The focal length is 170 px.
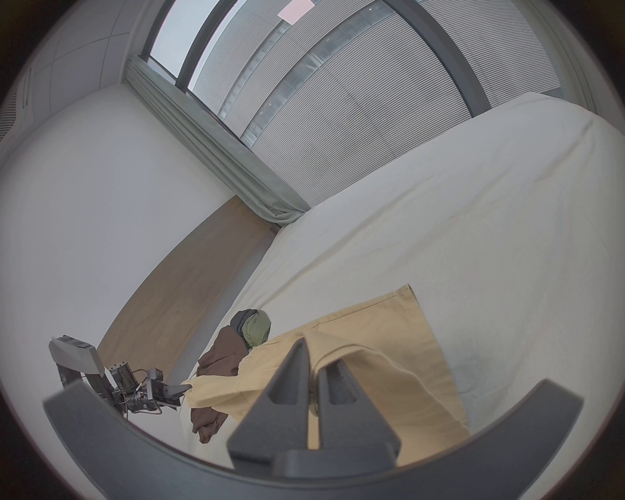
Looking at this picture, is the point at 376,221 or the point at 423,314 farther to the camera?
the point at 376,221

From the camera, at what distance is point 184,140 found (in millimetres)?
1011

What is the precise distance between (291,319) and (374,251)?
0.946 feet

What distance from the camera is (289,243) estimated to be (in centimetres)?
96.2

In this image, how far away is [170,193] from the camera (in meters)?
0.937

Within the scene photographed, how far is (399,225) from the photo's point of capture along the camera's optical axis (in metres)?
0.406

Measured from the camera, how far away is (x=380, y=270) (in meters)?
0.350

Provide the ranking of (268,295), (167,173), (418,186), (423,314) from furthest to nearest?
(167,173)
(268,295)
(418,186)
(423,314)

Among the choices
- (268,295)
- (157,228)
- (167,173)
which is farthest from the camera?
(167,173)

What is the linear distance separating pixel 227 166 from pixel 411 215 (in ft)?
3.952

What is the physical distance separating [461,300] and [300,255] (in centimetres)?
59.9

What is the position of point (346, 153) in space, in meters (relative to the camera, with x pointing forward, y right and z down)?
(0.974, 0.222, -0.617)

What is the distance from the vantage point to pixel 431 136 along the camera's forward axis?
731 millimetres

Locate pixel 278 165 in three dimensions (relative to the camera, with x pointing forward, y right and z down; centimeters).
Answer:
(115.1, -24.3, -62.1)

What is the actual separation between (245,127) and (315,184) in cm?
67.4

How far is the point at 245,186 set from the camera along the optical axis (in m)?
1.154

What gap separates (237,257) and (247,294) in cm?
35.5

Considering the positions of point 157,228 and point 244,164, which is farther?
point 244,164

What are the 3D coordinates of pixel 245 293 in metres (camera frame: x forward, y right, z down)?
(0.863, -0.360, 0.232)

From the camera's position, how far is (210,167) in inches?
43.35

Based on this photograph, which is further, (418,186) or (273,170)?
(273,170)

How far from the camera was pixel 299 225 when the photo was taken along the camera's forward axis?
3.563 ft

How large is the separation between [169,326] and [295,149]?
4.319ft
